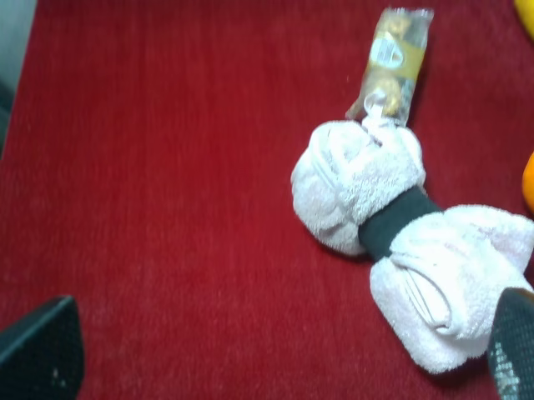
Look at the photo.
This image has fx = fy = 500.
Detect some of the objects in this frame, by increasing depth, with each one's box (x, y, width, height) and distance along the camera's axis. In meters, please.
white towel: [370, 206, 164, 167]; 0.295 m
white towel: [291, 119, 135, 136]; 0.333 m
clear snack packet: [345, 8, 89, 118]; 0.448 m

